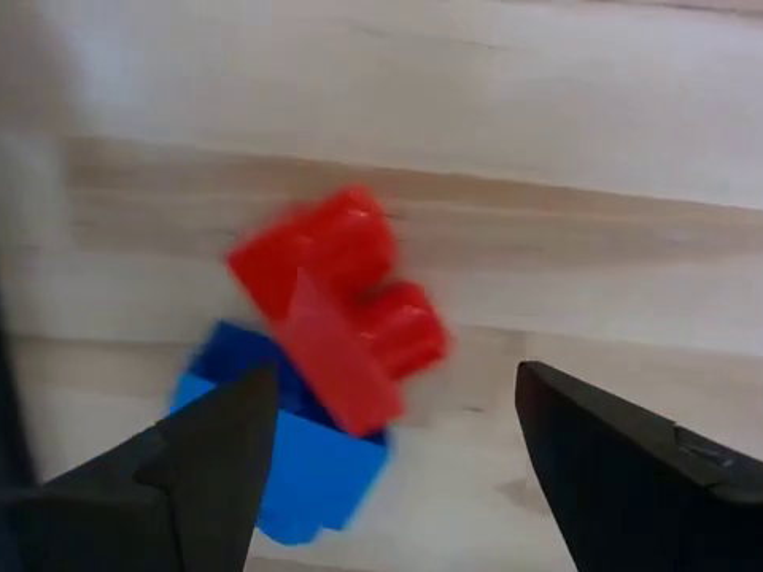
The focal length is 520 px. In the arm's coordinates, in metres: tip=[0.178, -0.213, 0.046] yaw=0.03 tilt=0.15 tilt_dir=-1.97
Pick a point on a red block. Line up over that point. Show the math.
Red block: pixel (360, 334)
Spot straight below the gripper: (398, 310)
Error right in the image ≈ -0.010 m
Error up in the image ≈ -0.005 m
Image right, in the arm's axes = (cos(yaw), sin(yaw)) = (cos(0.03), sin(0.03)) = (1.000, 0.030)
Image up, in the arm's axes = (-sin(yaw), cos(yaw)) = (-0.030, 1.000)
Move = error right × image right + error up × image up = -0.010 × (1.000, 0.030) + (-0.005) × (-0.030, 1.000) = (-0.010, -0.005) m
Goal = tip + move = (0.178, -0.213) + (-0.010, -0.005) = (0.168, -0.218) m
Distance to move = √((-0.010)² + (-0.005)²) = 0.011 m
Lined up before moving (within 0.02 m)? 0.011 < 0.02, so yes
